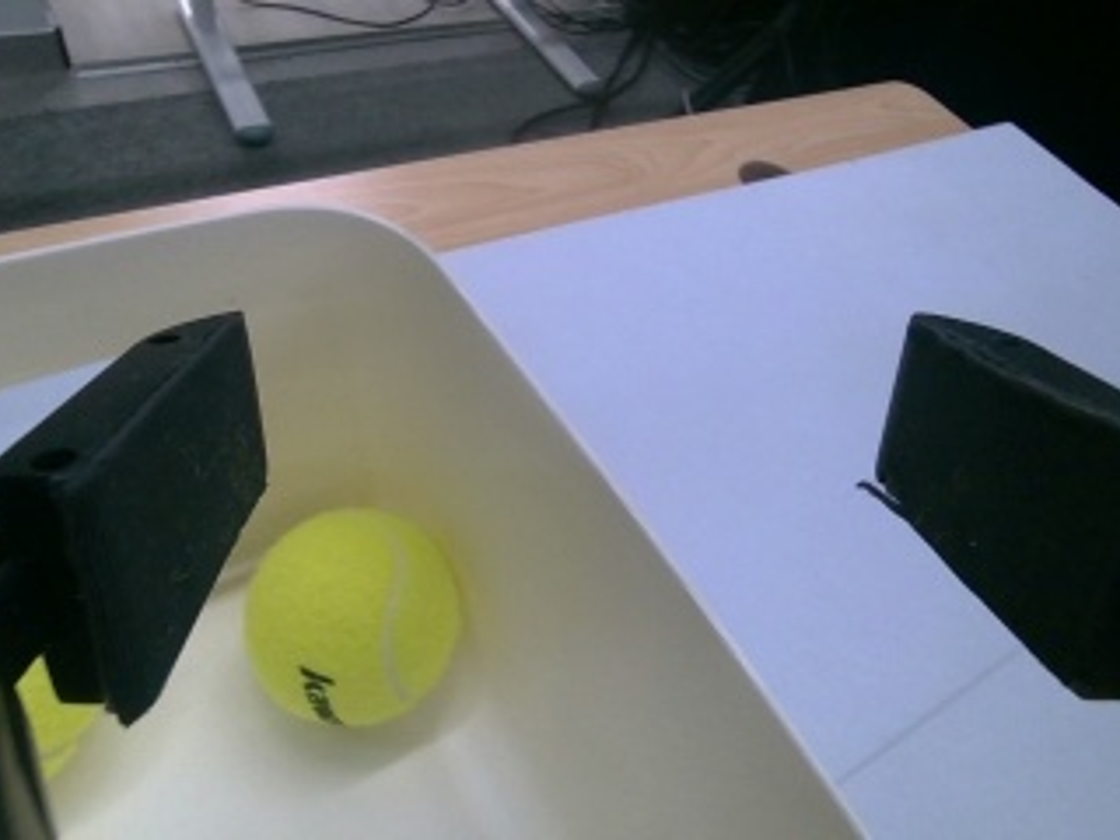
(1) Please report the distance between the lens and the tennis ball. Reply in plain English.
Solution: From where the picture was taken, the tennis ball is about 22.4 centimetres away.
(2) Edge to edge, how wide is the tennis ball? Reply in plain English.
Solution: The physical width of the tennis ball comes out to 6.8 centimetres.
(3) Could you work out the distance between the bin @ (624, 666) and the tennis ball @ (355, 617)? Reply in plain English.
Solution: Measured point to point, the bin and the tennis ball are 8.7 centimetres apart.
